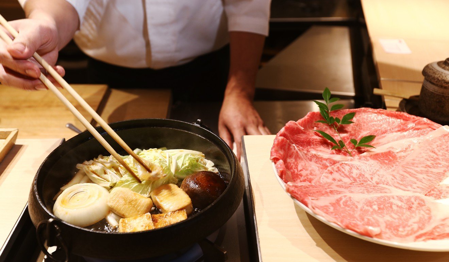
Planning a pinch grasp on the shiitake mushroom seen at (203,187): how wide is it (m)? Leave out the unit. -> 0.055
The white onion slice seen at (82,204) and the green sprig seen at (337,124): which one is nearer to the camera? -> white onion slice
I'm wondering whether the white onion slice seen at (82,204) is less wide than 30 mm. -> Nope.
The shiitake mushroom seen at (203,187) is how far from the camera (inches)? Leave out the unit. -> 24.4
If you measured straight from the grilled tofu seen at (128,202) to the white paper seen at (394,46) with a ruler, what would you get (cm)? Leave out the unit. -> 80.3
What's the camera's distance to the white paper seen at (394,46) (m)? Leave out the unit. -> 1.140
